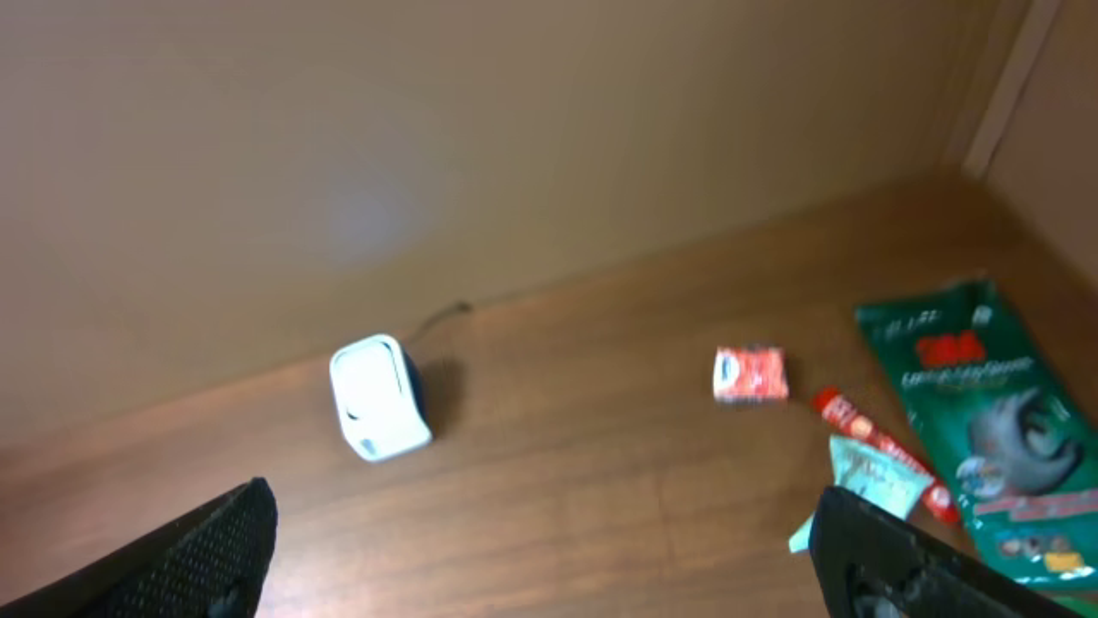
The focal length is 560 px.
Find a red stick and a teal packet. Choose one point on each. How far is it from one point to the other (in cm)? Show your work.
Red stick: pixel (832, 404), depth ≈ 55.7 cm
Teal packet: pixel (997, 421), depth ≈ 50.4 cm
Gap across the image ≈ 12.5 cm
Depth gap = 55.7 - 50.4 = 5.3 cm
Total distance = √(gap across the image² + depth gap²) = √(12.5² + 5.3²) = 13.6 cm
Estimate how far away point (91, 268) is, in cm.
62.3
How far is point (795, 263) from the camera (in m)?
0.676
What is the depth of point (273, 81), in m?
0.494
